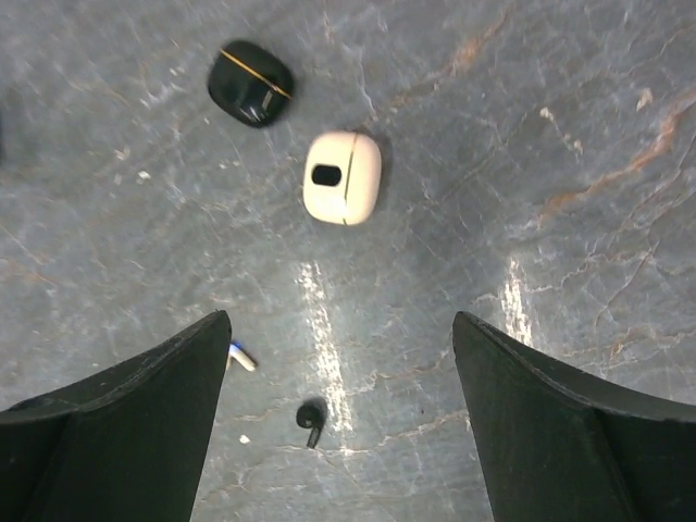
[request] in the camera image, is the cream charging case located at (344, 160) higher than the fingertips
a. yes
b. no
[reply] a
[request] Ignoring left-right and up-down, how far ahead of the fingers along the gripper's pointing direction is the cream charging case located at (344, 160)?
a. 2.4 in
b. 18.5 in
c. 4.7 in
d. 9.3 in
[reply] c
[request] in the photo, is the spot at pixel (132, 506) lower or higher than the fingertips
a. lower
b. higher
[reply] a
